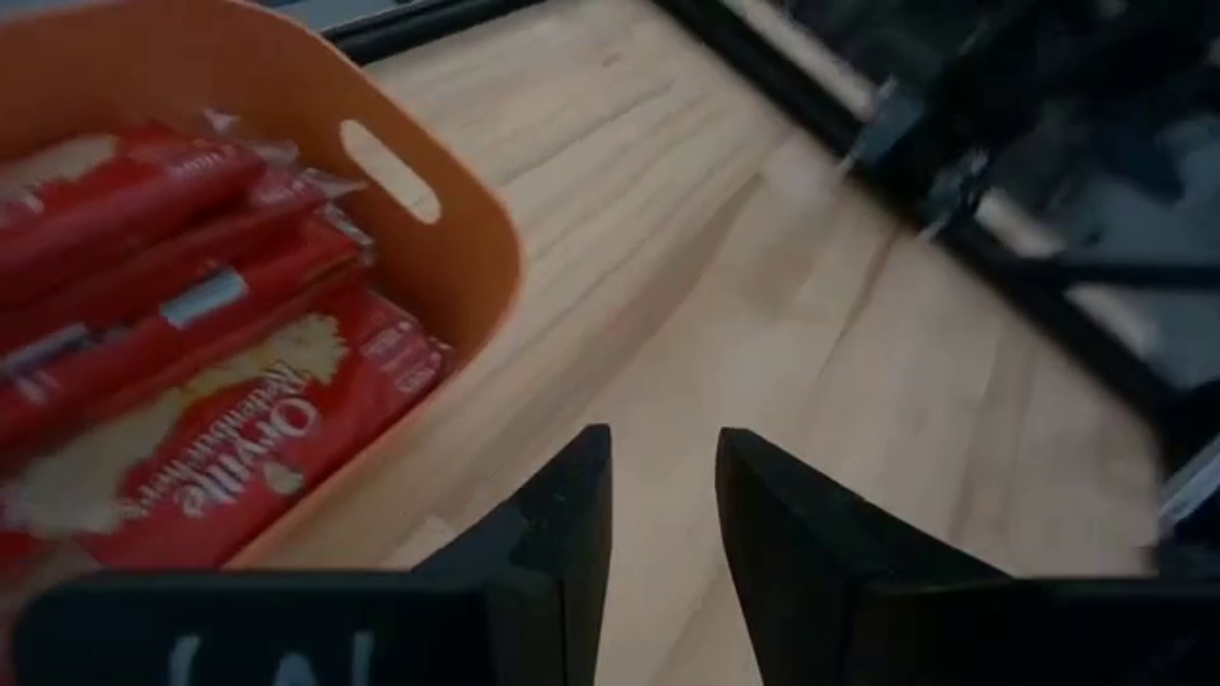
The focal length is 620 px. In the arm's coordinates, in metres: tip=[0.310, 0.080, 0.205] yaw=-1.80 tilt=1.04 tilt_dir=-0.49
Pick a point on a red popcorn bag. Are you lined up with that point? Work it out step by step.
Red popcorn bag: at (180, 477)
Where the gripper would land if lowered vertically: (444, 658)
Error right in the picture: about -0.105 m
Error up in the picture: about 0.035 m
Picture right, in the arm's axes = (cos(yaw), sin(yaw)) = (cos(-1.80), sin(-1.80)) = (-0.227, -0.974)
Picture up, in the arm's axes = (-sin(yaw), cos(yaw)) = (0.974, -0.227)
Move = error right * picture right + error up * picture up = -0.105 * (-0.227, -0.974) + 0.035 * (0.974, -0.227) = (0.058, 0.094) m
Goal = tip + move = (0.310, 0.080) + (0.058, 0.094) = (0.368, 0.174) m
Length of the move = sqrt(0.058^2 + 0.094^2) = 0.110 m
Lined up (within 0.02 m)? 0.110 >= 0.02, so no
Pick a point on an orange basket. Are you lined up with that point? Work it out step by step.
Orange basket: at (111, 63)
Where the gripper would land if lowered vertically: (444, 658)
Error right in the picture: about -0.174 m
Error up in the picture: about 0.172 m
Picture right, in the arm's axes = (cos(yaw), sin(yaw)) = (cos(-1.80), sin(-1.80)) = (-0.227, -0.974)
Picture up, in the arm's axes = (-sin(yaw), cos(yaw)) = (0.974, -0.227)
Move = error right * picture right + error up * picture up = -0.174 * (-0.227, -0.974) + 0.172 * (0.974, -0.227) = (0.207, 0.130) m
Goal = tip + move = (0.310, 0.080) + (0.207, 0.130) = (0.517, 0.210) m
Length of the move = sqrt(0.207^2 + 0.130^2) = 0.244 m
Lined up (within 0.02 m)? 0.244 >= 0.02, so no
